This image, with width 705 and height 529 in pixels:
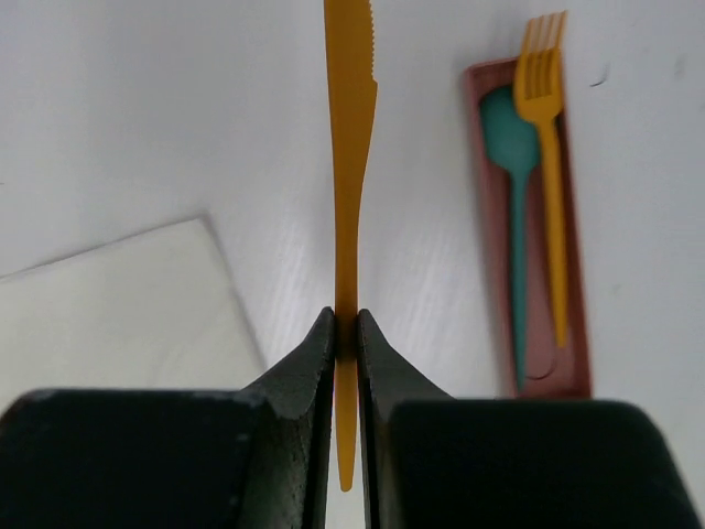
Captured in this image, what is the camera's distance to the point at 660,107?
0.760ft

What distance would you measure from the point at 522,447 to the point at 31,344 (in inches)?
11.95

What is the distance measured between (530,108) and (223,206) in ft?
0.545

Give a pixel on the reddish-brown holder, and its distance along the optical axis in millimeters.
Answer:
(533, 254), 243 millimeters

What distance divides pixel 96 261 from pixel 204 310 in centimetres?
6.6

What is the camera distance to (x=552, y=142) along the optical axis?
0.691ft

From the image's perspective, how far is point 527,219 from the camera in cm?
23.7

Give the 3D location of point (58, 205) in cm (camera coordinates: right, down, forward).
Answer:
(-16.3, -3.2, 23.5)

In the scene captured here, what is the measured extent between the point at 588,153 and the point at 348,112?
0.173 metres

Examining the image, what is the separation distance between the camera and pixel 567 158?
0.730 feet

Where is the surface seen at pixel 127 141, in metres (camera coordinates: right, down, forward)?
(-0.121, -0.065, 0.229)

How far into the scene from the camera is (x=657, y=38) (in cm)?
22.4

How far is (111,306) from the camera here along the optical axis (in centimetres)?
24.9

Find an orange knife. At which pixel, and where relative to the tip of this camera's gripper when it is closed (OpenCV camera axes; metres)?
(350,165), offset (0.002, -0.048, -0.019)

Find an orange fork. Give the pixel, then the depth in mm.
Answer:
(545, 165), 216 mm

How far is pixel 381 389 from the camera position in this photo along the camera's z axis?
7.9cm

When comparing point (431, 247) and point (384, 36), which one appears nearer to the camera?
point (384, 36)

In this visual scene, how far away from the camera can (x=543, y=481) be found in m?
0.030

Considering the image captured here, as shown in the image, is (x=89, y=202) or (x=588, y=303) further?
(x=588, y=303)

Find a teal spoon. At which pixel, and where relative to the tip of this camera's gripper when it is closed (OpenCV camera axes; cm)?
[512, 139], offset (8.1, -8.0, 6.3)

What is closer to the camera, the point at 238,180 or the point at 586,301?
the point at 238,180
